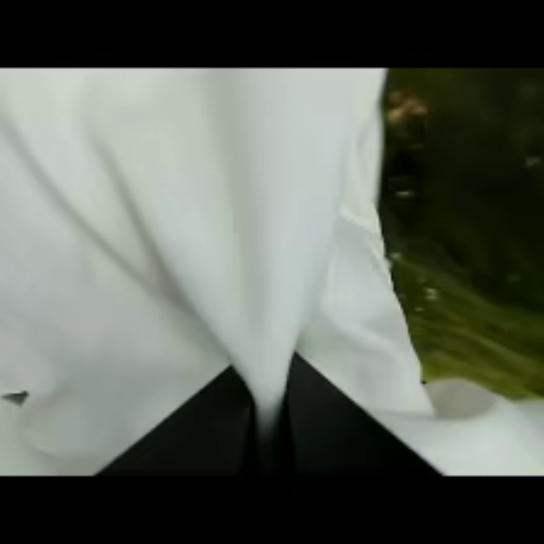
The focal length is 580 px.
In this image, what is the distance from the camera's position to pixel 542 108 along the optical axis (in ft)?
0.891
